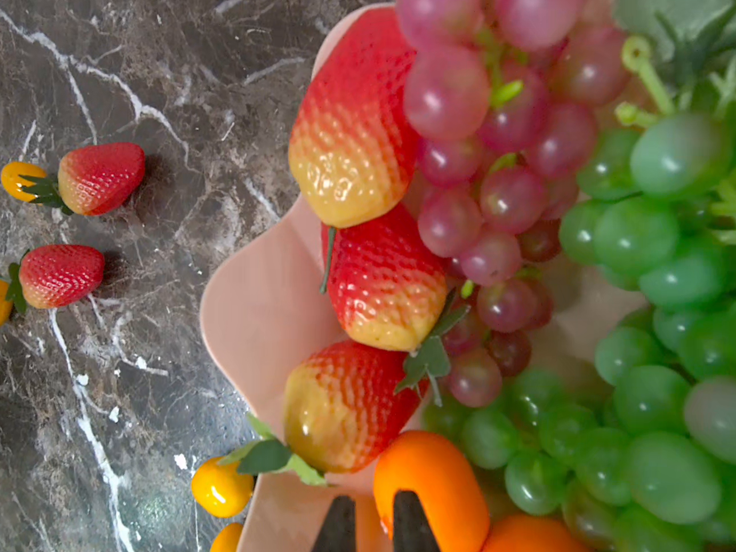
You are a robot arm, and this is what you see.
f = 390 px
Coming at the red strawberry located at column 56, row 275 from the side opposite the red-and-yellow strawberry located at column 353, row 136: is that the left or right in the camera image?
left
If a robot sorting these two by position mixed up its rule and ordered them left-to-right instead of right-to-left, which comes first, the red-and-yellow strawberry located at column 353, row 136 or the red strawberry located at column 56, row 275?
the red strawberry
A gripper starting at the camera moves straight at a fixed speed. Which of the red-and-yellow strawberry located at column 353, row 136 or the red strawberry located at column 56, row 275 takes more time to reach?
the red strawberry
